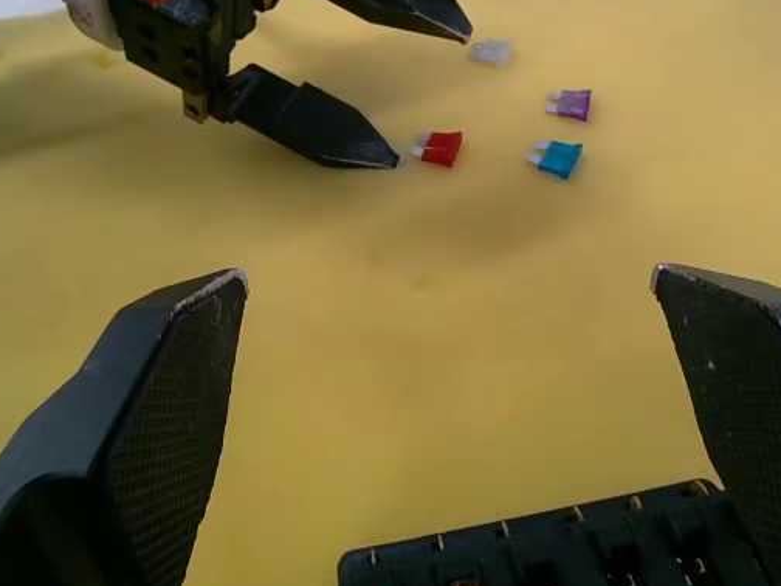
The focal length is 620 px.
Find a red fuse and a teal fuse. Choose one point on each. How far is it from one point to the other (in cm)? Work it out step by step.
Red fuse: at (439, 146), depth ≈ 24.2 cm
Teal fuse: at (557, 158), depth ≈ 23.8 cm
Difference in the image plane ≈ 4.5 cm
Depth difference = 24.2 - 23.8 = 0.4 cm
Straight-line distance = sqrt(difference in the image plane^2 + depth difference^2) = sqrt(4.5^2 + 0.4^2) = 4.5 cm
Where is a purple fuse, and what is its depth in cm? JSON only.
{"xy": [571, 104], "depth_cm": 26.5}
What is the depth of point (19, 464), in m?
0.058
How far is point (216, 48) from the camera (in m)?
0.205
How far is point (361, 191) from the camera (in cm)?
23.1
